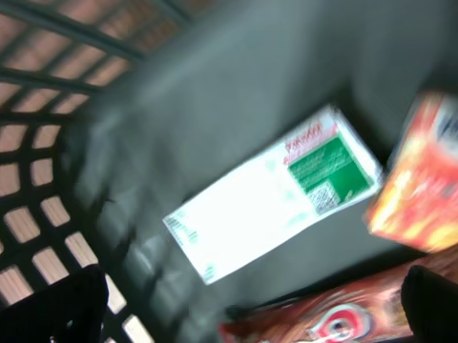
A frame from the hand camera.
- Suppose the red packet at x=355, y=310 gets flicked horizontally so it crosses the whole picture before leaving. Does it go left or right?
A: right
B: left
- B
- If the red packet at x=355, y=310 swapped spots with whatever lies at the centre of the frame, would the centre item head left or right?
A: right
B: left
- A
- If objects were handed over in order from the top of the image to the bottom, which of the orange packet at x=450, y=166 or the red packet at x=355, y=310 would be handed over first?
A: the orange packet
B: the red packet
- A
